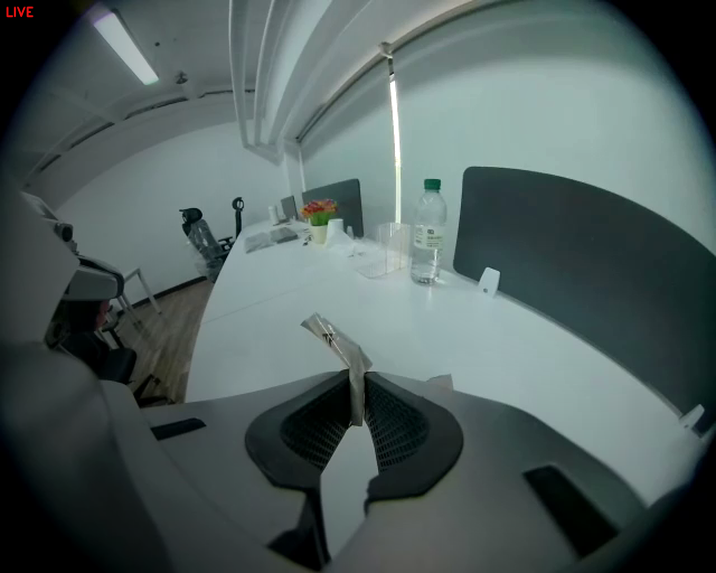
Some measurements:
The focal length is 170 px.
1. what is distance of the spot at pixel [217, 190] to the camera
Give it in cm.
approx. 195 centimeters
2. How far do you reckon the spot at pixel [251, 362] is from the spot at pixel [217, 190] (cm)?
approx. 314 centimeters
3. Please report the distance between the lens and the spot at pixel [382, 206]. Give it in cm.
approx. 94 centimeters
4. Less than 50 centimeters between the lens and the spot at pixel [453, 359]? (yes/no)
yes
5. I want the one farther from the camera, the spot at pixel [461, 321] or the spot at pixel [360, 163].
the spot at pixel [360, 163]
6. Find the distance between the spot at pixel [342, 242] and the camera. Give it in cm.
approx. 65 centimeters
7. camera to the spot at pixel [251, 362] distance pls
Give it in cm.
approx. 22 centimeters
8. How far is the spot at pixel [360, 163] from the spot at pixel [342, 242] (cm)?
approx. 71 centimeters
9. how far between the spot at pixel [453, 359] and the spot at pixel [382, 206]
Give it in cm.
approx. 94 centimeters
